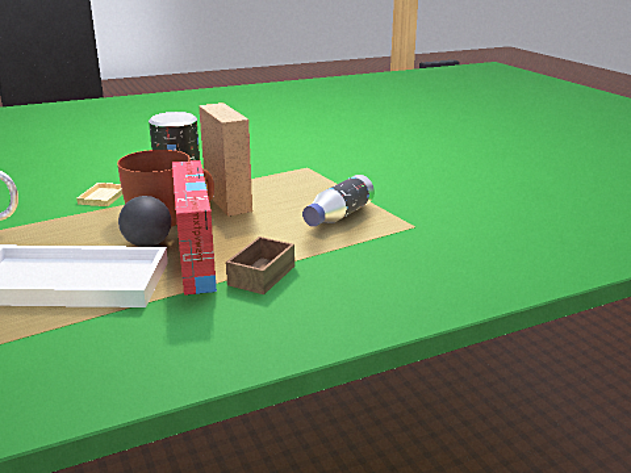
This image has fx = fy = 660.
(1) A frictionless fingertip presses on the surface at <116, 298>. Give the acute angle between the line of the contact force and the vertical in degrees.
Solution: 90
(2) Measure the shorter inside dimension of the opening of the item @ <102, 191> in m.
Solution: 0.04
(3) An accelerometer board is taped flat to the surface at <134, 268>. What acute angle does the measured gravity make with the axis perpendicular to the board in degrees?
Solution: 0
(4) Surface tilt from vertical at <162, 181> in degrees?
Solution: 1
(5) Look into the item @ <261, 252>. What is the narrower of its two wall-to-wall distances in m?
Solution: 0.04
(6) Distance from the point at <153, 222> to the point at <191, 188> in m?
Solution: 0.09
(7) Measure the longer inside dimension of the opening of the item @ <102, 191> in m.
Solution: 0.06
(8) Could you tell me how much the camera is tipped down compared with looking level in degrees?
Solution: 25
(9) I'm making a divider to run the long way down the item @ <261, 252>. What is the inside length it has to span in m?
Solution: 0.07
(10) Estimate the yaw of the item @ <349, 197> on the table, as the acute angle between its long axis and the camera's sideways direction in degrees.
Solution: 54
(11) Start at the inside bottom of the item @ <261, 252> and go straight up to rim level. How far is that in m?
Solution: 0.03
